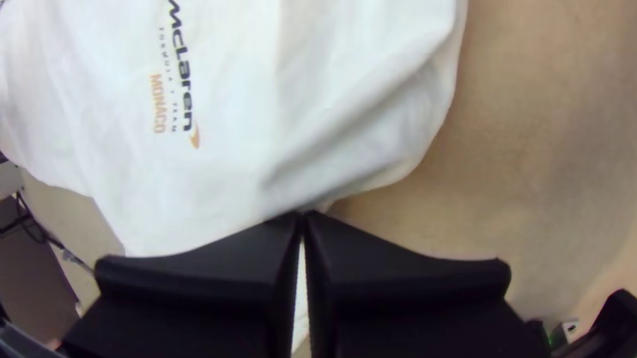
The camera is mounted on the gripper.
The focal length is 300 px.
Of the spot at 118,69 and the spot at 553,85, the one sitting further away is the spot at 118,69.
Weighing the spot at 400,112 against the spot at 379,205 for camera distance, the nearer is the spot at 400,112.
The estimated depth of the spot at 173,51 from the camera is 13.2cm.
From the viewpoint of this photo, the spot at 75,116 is 16.2cm away.
